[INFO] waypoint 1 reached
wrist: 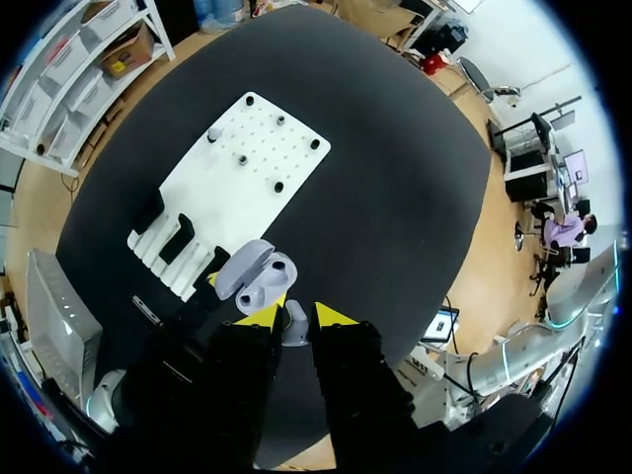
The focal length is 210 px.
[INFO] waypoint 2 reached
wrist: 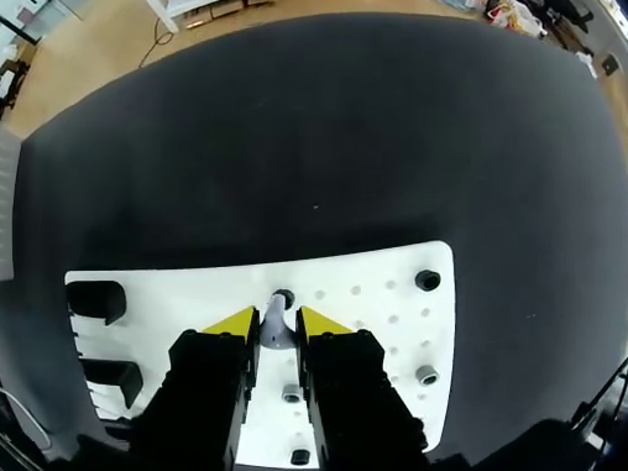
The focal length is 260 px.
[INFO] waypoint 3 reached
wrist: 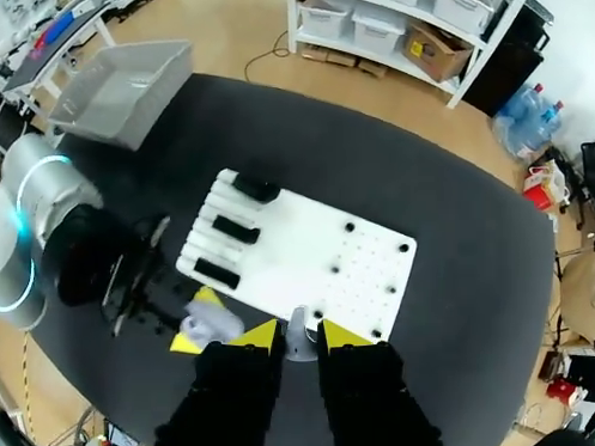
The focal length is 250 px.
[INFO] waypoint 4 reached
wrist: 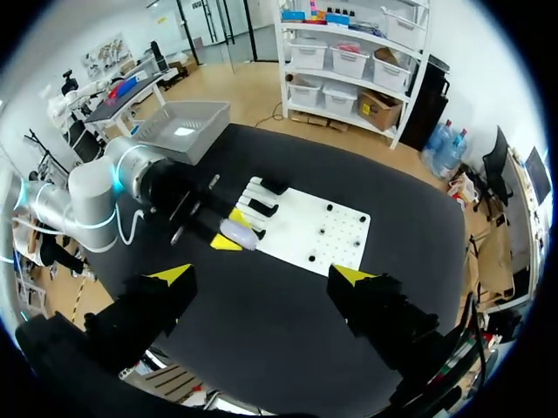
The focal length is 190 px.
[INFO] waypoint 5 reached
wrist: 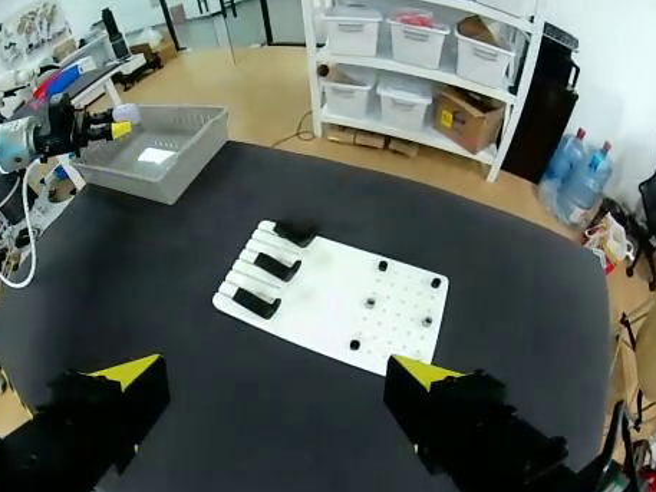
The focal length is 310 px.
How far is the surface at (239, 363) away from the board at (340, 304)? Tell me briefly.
About 14.9 cm, straight-line.

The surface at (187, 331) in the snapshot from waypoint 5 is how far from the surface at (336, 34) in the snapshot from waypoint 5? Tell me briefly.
150.4 cm

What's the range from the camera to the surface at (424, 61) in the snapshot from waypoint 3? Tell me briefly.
The surface at (424, 61) in the snapshot from waypoint 3 sits about 115.5 cm away.

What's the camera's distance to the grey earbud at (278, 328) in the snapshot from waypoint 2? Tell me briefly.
The grey earbud at (278, 328) in the snapshot from waypoint 2 sits about 9.7 cm away.

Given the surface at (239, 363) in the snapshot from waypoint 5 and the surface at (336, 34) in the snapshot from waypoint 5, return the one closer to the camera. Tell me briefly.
The surface at (239, 363) in the snapshot from waypoint 5, it seems.

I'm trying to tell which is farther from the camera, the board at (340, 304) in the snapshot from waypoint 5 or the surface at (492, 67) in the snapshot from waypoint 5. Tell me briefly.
The farther one is the surface at (492, 67) in the snapshot from waypoint 5.

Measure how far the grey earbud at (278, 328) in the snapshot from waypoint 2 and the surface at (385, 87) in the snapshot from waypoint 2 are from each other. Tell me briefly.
Around 15.5 cm, point to point.

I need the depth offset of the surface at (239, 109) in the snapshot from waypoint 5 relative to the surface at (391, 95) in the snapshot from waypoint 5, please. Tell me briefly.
That's about 68.4 cm.

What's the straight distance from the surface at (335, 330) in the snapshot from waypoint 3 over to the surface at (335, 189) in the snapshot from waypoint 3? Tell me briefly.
Straight line: 27.6 cm.

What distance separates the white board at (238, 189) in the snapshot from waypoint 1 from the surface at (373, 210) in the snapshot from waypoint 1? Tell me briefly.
Somewhere around 19.0 cm.

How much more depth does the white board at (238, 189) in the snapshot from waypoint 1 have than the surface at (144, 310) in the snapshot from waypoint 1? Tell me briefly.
About 13.8 cm further away.

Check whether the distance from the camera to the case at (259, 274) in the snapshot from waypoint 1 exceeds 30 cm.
no

